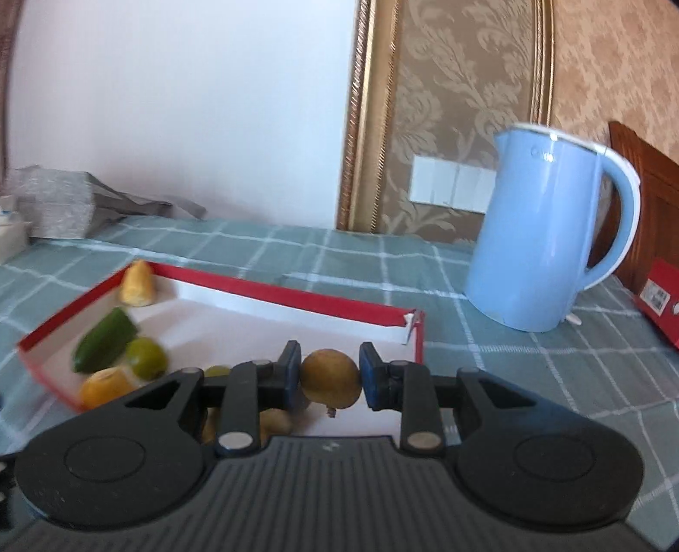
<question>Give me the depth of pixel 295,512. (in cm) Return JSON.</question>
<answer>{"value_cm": 3.9}</answer>
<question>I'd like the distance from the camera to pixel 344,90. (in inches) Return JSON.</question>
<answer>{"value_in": 23.1}</answer>
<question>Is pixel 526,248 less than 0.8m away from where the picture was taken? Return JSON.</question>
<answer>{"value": true}</answer>
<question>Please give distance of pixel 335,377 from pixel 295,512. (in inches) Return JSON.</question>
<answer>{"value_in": 3.2}</answer>
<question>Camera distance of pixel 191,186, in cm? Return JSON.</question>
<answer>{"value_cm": 69.2}</answer>
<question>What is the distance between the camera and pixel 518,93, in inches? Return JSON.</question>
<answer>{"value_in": 19.2}</answer>
